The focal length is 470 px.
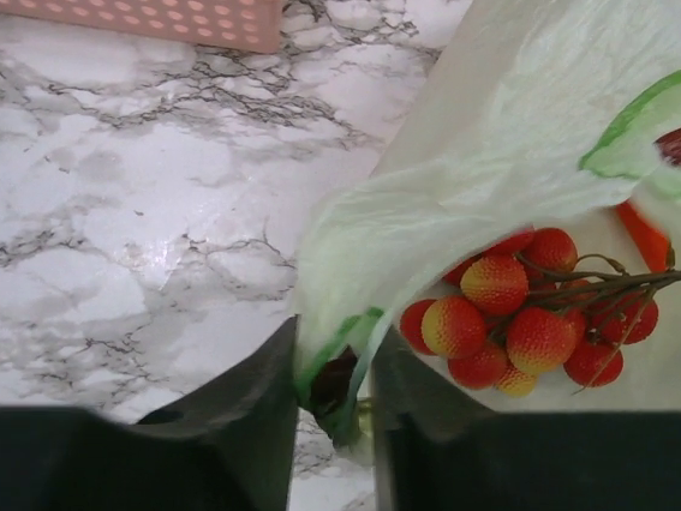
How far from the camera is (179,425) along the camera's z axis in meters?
0.068

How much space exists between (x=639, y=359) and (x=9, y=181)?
0.468 meters

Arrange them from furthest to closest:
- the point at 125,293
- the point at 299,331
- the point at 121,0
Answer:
the point at 125,293 → the point at 121,0 → the point at 299,331

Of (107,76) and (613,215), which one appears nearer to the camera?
(107,76)

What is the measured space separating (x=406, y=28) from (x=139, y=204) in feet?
0.749

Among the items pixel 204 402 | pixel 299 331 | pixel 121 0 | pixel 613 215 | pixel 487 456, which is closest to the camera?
pixel 487 456

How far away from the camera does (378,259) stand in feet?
0.396

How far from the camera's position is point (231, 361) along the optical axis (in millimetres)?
320

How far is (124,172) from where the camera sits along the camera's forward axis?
1.050 ft

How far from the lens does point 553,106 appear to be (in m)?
0.122

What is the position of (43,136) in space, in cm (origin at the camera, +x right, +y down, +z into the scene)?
(-19.4, -7.8, 31.6)

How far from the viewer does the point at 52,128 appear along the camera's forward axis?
31.6 centimetres

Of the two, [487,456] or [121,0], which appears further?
[121,0]

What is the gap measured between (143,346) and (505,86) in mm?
278

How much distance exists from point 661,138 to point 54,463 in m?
0.142

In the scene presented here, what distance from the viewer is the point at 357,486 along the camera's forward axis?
0.325m

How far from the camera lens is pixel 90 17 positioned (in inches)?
12.05

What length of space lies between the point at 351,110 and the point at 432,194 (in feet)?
0.774

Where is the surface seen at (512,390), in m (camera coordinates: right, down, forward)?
(0.115, 0.090, 0.306)

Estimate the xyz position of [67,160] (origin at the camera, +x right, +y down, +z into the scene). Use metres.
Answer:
(-0.179, -0.063, 0.316)

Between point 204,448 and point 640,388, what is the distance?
0.402 metres

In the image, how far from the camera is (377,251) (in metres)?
0.121

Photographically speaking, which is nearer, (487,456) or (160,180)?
(487,456)
